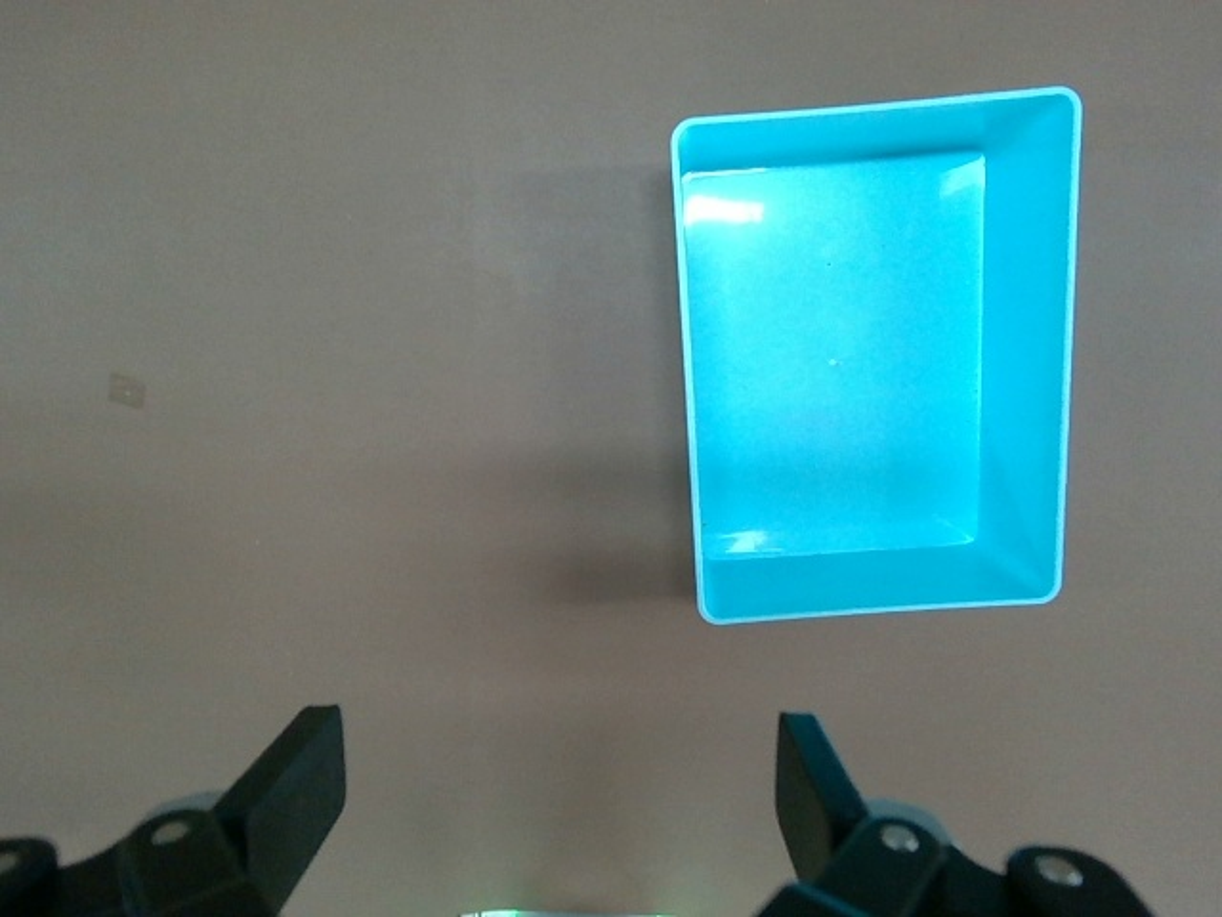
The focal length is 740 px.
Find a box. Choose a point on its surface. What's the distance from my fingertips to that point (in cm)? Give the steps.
Where the fingertips would meet: pixel (567, 730), depth ≈ 16.4 cm
Box: pixel (1016, 344), depth ≈ 51.1 cm
Ahead = object depth - fingertip depth = 51.1 - 16.4 = 34.7 cm
Right of the fingertips ≈ 29.0 cm
Down from the fingertips ≈ -14.1 cm
Total distance = √(ahead² + right² + down²) = √(34.7² + 29.0² + (-14.1)²) = 47.4 cm
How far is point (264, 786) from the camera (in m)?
0.119
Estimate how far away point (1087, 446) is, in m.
0.566
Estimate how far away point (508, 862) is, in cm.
65.2
